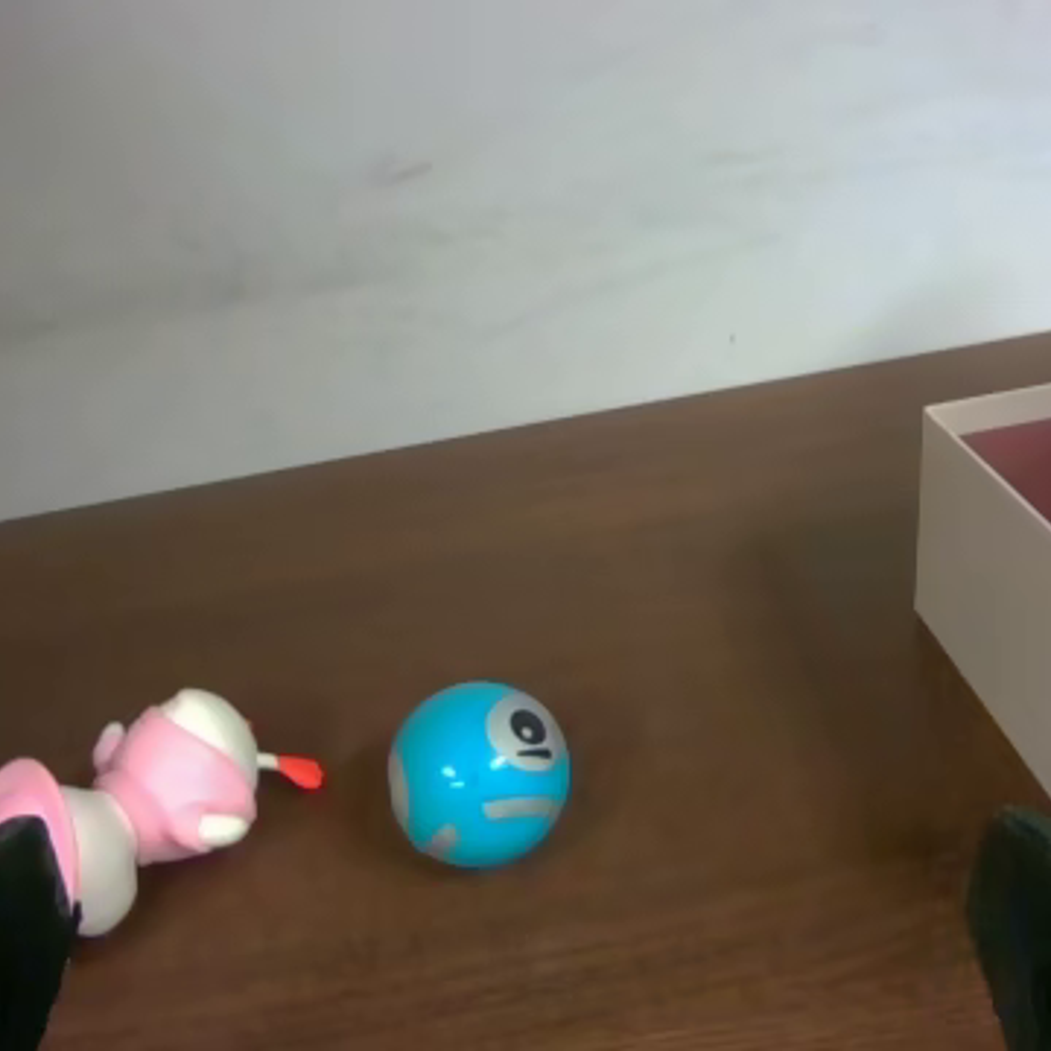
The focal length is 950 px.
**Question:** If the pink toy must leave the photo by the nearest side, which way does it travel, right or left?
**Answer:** left

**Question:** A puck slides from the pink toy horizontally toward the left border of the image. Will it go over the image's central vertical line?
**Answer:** no

